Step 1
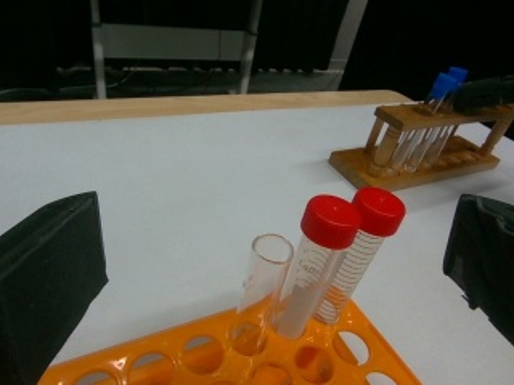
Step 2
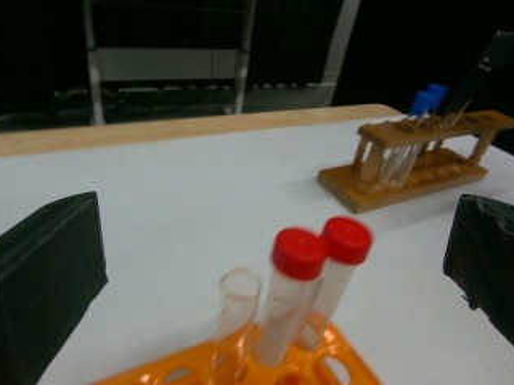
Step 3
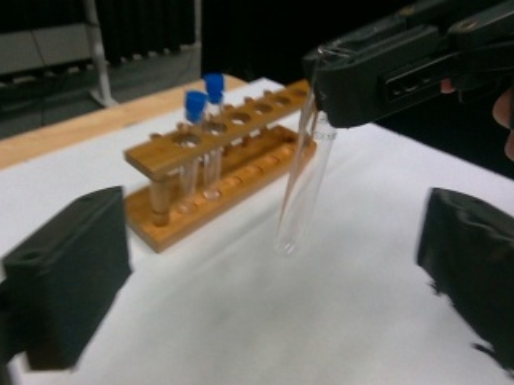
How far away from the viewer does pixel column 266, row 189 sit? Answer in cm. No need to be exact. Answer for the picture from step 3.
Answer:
~37 cm
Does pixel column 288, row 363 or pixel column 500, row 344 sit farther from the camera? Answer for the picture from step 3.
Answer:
pixel column 288, row 363
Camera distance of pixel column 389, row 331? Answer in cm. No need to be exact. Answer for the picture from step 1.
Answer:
~24 cm
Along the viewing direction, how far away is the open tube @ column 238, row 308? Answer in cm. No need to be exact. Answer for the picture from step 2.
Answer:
~13 cm
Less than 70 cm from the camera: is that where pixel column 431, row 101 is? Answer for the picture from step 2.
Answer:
yes
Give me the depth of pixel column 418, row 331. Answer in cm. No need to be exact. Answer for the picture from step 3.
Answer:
~26 cm
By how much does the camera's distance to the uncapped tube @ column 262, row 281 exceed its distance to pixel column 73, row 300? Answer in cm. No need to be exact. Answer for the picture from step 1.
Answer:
~5 cm
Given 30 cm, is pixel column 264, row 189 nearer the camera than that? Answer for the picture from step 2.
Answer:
no
